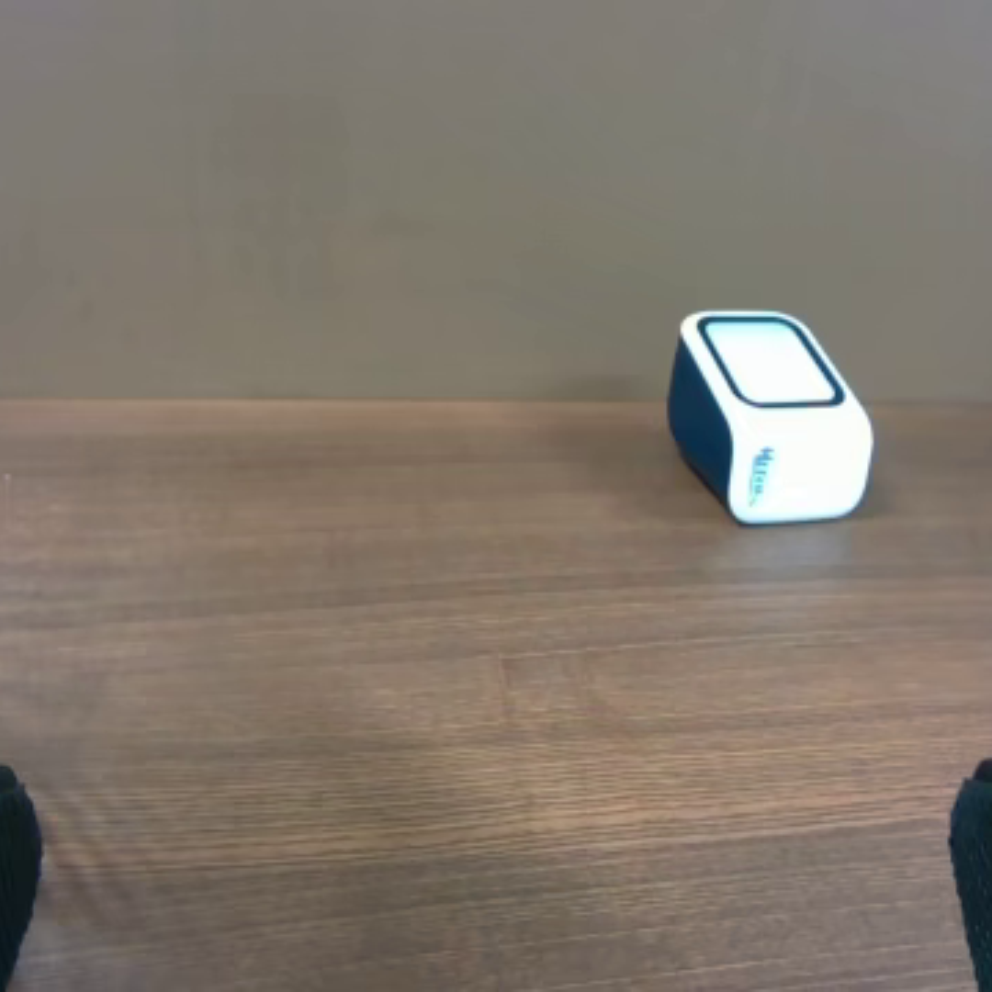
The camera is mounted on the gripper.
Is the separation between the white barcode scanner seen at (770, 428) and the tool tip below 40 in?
yes
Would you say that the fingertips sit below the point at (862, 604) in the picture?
yes
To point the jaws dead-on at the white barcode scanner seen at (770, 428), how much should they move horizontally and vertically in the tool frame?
right 5.8 in / down 4.3 in
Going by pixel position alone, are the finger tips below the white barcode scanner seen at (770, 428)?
yes
